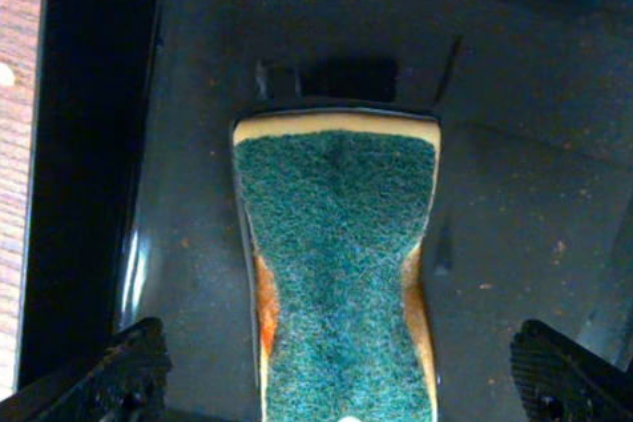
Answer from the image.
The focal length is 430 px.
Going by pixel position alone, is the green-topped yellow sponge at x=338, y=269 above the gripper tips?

Yes.

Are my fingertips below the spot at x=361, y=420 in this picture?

No.

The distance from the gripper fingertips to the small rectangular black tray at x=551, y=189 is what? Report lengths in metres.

Approximately 0.089 m.

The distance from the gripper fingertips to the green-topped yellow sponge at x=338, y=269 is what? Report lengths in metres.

Approximately 0.021 m.

